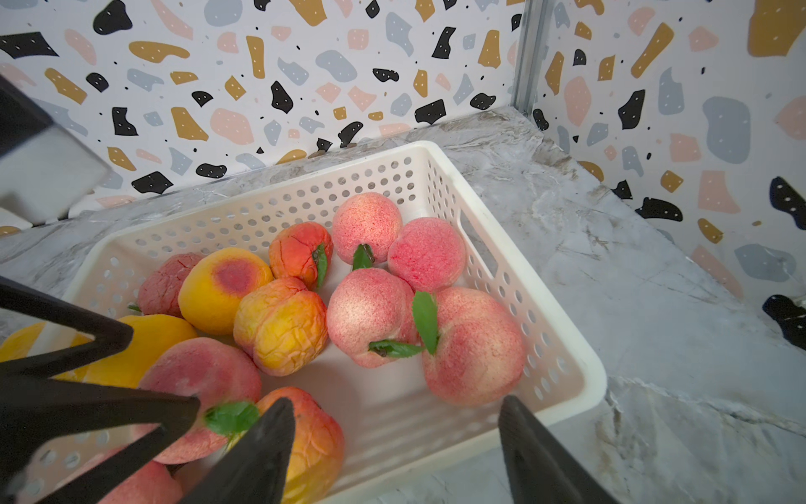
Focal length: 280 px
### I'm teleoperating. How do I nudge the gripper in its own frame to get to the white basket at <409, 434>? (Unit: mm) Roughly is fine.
8 mm right, then 119 mm down, then 67 mm forward.

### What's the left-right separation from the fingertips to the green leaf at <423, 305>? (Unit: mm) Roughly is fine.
15 mm right.

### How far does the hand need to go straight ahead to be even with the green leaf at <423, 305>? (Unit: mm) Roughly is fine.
81 mm.

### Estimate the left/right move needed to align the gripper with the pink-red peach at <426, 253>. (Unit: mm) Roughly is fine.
22 mm right.

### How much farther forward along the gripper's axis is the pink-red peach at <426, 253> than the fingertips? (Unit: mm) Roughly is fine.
141 mm.

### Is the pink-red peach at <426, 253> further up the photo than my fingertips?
Yes.

